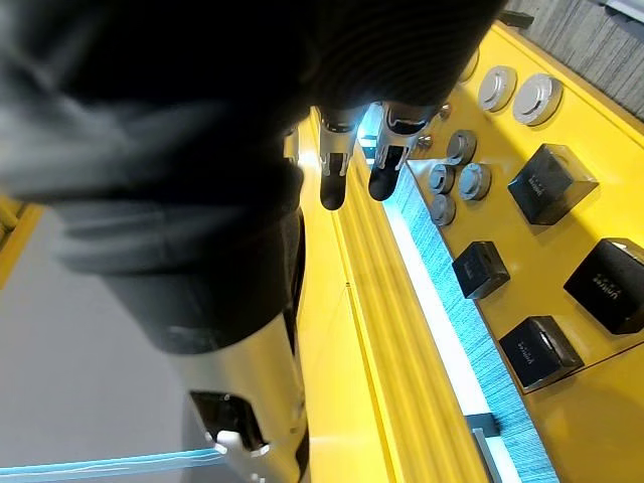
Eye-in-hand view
Question: Distance of the surface at <197, 319> from the lens?
Answer: 79 mm

Question: Where along the depth axis is the surface at <114, 201>, counting from the camera?
Answer: 62 mm

Question: Camera-wise, the surface at <96, 261> or the surface at <40, 459>, which is closer?
Answer: the surface at <96, 261>

Question: How far from the camera would you say the surface at <95, 467> is?
Answer: 721 mm

Question: How far is it from the surface at <197, 319> over to the surface at <296, 116>?
Answer: 55 mm

Question: Compared to the surface at <296, 116>, how much farther from the lens is the surface at <328, 102>?
Answer: 22 mm

